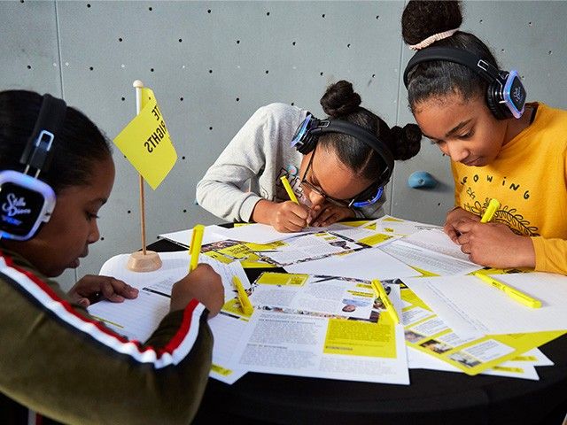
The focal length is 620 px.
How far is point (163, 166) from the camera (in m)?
0.968
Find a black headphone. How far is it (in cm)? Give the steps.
Location: (497, 79)
Edges: (423, 49), (524, 102)
Size in the image = √((524 - 423)² + (102 - 49)²) = 114 px
True size ≈ 18.2 cm
Distance = focal length · true size / size in the image = 620 · 18.2 / 114 = 99.0 cm
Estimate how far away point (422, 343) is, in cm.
75.5
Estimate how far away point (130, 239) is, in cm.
160.2
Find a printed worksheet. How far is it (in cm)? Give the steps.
Location: (322, 329)
Edges: (250, 319), (402, 340)
Size in the image = √((402 - 250)² + (340 - 319)²) = 153 px
True size ≈ 19.3 cm
Distance = focal length · true size / size in the image = 620 · 19.3 / 153 = 78.2 cm
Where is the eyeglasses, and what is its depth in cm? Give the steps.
Location: (354, 201)
Edges: (301, 178), (376, 201)
Size in the image = √((376 - 301)² + (201 - 178)²) = 78 px
True size ≈ 15.1 cm
Distance = focal length · true size / size in the image = 620 · 15.1 / 78 = 120.0 cm
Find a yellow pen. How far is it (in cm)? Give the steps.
Location: (510, 291)
Edges: (473, 273), (539, 306)
Size in the image = √((539 - 473)² + (306 - 273)²) = 74 px
True size ≈ 10.4 cm
Distance = focal length · true size / size in the image = 620 · 10.4 / 74 = 87.1 cm
